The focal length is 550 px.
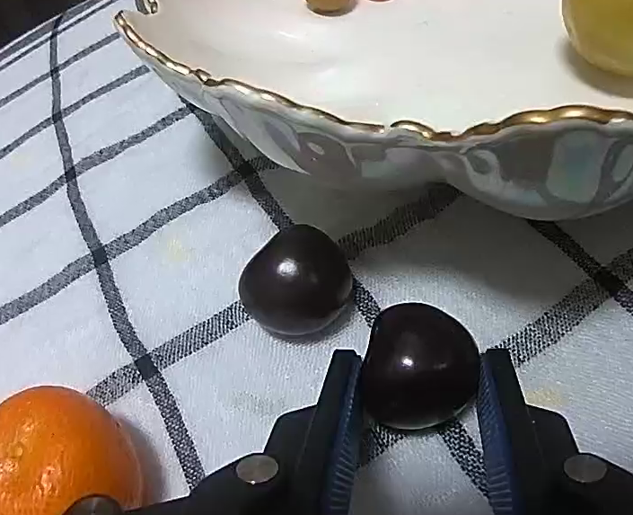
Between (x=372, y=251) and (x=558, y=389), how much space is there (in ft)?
0.215

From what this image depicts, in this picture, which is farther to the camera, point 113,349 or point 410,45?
point 410,45

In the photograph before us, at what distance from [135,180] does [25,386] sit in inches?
3.41

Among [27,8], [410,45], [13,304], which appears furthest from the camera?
[27,8]

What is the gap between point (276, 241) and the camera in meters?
0.142

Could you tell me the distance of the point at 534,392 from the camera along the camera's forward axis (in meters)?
0.122

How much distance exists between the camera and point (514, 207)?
4.53 inches

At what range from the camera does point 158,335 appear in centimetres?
15.7

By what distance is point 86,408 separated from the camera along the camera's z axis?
0.393ft

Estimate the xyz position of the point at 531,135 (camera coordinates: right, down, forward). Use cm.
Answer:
(3.4, -1.9, 8.1)

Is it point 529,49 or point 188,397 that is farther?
point 529,49

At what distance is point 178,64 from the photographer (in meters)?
0.131

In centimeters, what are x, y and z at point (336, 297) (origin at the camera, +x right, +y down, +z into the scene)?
(0.5, 1.0, 13.9)

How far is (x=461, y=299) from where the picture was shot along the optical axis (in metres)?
0.142

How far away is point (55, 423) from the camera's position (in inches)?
4.38

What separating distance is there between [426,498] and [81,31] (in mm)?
316

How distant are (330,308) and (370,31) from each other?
0.133 m

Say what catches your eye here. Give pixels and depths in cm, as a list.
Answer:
- plum (420, 365): 11.2 cm
- bowl (515, 146): 8.5 cm
